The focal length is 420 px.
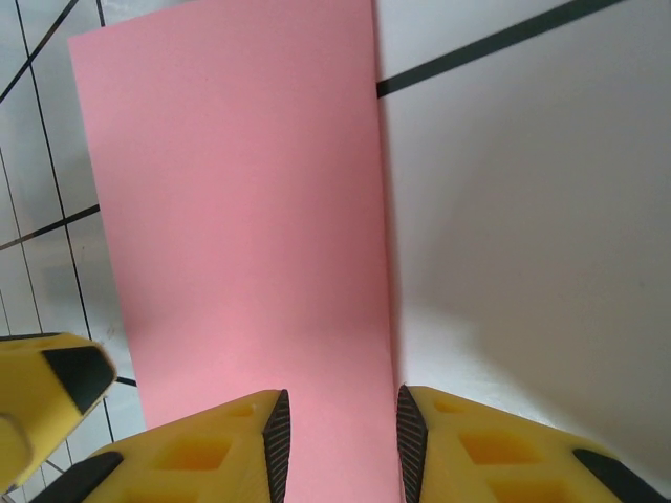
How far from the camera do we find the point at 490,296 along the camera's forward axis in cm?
9.9

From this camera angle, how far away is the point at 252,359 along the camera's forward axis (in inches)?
6.15

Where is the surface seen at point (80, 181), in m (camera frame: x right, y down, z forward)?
(-0.146, -0.042, 0.234)

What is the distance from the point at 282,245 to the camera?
0.138 meters

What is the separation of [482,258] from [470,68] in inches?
1.71

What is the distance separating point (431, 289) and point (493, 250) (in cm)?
1.9

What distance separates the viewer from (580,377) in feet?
0.292

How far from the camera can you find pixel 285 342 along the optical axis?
0.144 metres

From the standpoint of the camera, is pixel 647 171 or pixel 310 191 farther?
pixel 310 191

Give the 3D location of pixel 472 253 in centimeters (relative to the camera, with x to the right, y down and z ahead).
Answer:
(3.3, -0.1, 10.0)

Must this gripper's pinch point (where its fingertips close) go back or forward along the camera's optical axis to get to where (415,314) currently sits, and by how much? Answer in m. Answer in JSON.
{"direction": "forward", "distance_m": 0.019}

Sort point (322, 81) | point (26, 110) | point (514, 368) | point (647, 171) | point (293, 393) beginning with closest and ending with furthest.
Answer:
point (647, 171), point (514, 368), point (322, 81), point (293, 393), point (26, 110)

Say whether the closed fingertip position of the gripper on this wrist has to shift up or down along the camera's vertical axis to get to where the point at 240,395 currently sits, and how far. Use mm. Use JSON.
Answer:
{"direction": "down", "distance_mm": 21}

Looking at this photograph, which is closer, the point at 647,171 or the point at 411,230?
the point at 647,171

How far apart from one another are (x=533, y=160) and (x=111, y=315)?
0.233 m

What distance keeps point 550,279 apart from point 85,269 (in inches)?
10.06

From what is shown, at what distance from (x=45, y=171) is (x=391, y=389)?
0.875 ft

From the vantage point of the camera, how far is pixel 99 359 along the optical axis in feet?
0.510

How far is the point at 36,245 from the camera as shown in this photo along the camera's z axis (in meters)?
0.301

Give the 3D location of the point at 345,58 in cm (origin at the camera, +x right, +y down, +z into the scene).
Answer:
(0.3, -5.4, 11.2)

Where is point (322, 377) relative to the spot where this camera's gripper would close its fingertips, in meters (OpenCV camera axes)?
(-0.006, 0.006, 0.044)

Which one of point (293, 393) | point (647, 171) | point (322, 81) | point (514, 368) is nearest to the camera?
point (647, 171)

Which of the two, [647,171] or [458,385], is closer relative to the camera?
[647,171]

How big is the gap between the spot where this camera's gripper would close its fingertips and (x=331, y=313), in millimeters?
41

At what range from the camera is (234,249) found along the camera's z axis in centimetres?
15.2

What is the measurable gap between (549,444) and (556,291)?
3.7cm

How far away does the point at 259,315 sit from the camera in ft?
0.492
